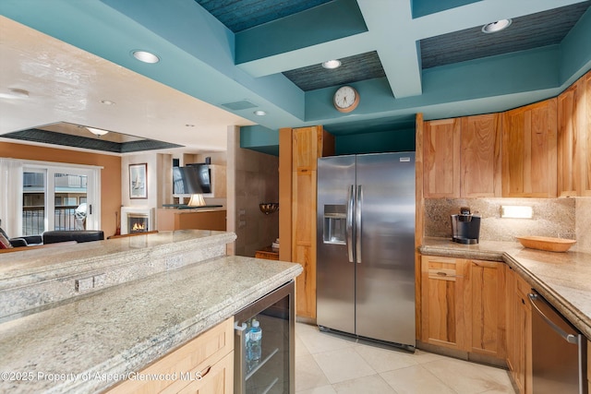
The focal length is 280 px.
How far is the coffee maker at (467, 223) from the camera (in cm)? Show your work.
Edge pixels: (465, 206), (465, 243)
True size: about 34.6 cm
Size in the image = 243 - 206 = 37 px
Distance = focal length * true size / size in the image = 280 * 34.6 / 37 = 261.8 cm
